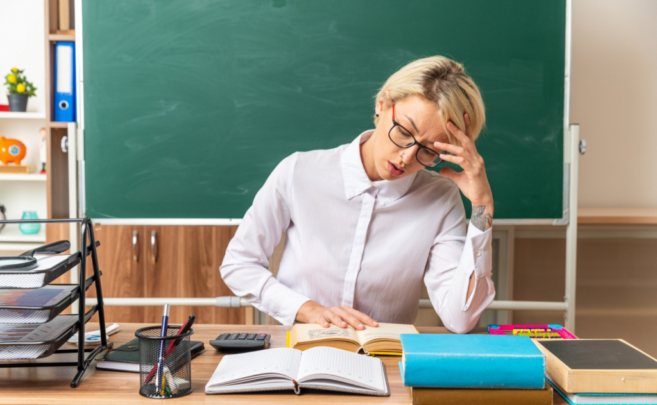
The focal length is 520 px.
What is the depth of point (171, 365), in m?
0.863
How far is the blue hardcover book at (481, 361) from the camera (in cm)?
81.9
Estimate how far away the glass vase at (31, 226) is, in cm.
297.7
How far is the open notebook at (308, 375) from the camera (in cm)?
89.4
